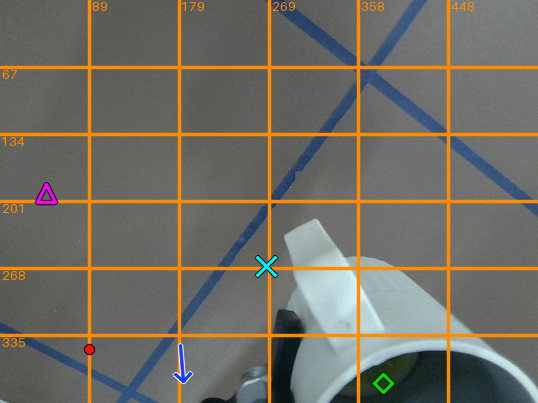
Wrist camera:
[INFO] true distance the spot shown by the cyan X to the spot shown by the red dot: 8 inches
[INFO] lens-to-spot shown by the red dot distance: 15 inches
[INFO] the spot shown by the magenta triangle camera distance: 14 inches
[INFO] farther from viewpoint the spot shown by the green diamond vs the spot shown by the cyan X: the spot shown by the cyan X
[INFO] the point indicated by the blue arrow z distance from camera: 16 inches
